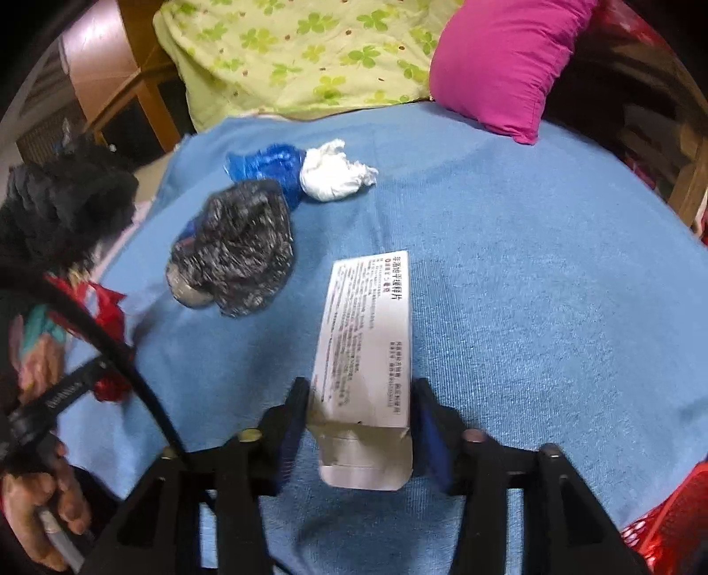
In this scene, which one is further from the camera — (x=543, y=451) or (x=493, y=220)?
(x=493, y=220)

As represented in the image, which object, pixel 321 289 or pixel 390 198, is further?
pixel 390 198

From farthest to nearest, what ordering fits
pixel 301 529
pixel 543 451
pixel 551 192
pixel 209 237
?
pixel 551 192 > pixel 209 237 > pixel 301 529 > pixel 543 451

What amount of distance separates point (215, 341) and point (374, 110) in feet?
1.971

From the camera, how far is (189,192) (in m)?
0.446

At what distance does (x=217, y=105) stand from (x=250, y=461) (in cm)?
114.0

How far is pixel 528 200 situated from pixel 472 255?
0.105m

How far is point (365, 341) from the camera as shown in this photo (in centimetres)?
11.7

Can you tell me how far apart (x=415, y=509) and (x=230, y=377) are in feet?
0.436

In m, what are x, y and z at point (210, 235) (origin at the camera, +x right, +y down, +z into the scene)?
(-0.112, -0.057, 0.179)

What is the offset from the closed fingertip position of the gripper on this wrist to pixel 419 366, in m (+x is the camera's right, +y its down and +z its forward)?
(0.030, -0.008, 0.006)

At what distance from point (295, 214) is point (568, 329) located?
24.5 centimetres

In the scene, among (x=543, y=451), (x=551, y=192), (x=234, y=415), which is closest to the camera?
(x=543, y=451)

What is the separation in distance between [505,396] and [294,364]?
0.117 metres

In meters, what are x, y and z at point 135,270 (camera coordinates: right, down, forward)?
(-0.333, -0.061, 0.304)

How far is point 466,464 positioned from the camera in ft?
0.214

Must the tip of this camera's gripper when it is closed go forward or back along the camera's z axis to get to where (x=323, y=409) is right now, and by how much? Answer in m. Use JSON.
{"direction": "back", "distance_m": 0.029}

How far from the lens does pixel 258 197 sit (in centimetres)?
17.8

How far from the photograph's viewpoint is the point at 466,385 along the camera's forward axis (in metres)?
0.125

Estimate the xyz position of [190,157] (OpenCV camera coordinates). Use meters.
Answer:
(-0.397, -0.365, 0.480)

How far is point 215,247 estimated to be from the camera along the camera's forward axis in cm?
17.4

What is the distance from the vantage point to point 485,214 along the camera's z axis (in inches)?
7.60

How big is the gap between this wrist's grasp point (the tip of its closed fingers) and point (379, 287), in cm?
5.0

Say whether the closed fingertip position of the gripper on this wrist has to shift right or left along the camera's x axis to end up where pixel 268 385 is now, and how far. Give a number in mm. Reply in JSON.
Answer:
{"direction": "left", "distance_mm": 54}

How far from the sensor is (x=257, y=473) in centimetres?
6.2

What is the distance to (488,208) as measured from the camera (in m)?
0.198

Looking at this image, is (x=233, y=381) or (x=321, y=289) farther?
(x=321, y=289)
